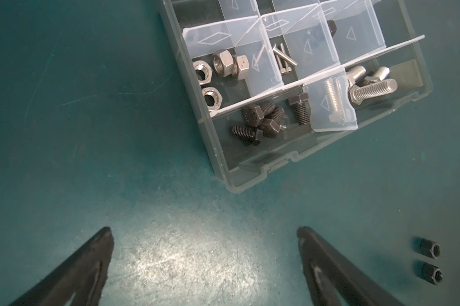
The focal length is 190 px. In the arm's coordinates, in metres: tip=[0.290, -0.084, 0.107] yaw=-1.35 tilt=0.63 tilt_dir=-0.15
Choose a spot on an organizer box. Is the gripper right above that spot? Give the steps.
Organizer box: at (259, 171)
Going straight down, the gripper lands at: (177, 200)
Offset right in the picture ≈ 0.069 m
Offset up in the picture ≈ 0.029 m
Picture right, in the arm's axes = (cos(yaw), sin(yaw)) = (cos(-1.35), sin(-1.35)) = (0.219, -0.976)
Picture up, in the arm's axes = (-sin(yaw), cos(yaw)) = (0.976, 0.219)
Move = offset right × picture right + offset up × picture up = 0.069 × (0.219, -0.976) + 0.029 × (0.976, 0.219) = (0.043, -0.061) m
New position = tip + move = (0.290, -0.084) + (0.043, -0.061) = (0.333, -0.145) m
Length of the move = √(0.043² + (-0.061)²) = 0.075 m
Lined up (within 0.02 m)? 0.075 ≥ 0.02, so no
